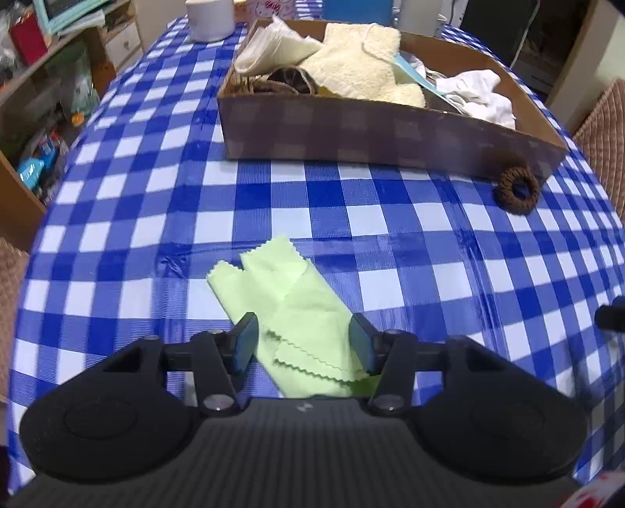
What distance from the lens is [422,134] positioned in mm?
204

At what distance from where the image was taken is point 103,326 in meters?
0.160

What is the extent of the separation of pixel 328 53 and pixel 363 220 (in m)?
0.176

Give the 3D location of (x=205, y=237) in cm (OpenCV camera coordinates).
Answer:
(-7.0, -0.7, 19.8)

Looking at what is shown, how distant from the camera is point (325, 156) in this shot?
0.763ft

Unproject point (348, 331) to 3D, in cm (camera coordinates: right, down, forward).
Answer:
(2.4, 4.6, 15.4)

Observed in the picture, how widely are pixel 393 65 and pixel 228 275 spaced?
0.776ft

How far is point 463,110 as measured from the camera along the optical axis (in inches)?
8.97

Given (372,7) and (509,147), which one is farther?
(372,7)

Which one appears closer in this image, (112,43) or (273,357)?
(273,357)

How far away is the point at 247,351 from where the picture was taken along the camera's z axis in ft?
0.398

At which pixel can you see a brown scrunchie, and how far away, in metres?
(517, 190), 0.227 metres

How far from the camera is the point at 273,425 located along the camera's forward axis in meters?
0.053

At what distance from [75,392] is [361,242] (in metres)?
0.185

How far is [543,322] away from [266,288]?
0.221m

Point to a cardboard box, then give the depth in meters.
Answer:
[386,130], 0.204 meters

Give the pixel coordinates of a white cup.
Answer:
[208, 17]

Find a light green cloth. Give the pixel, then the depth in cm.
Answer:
[291,308], 16.0 cm

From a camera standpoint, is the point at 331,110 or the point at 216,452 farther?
the point at 331,110

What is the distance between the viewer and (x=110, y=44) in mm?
669

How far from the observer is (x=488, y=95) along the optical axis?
24.5 cm
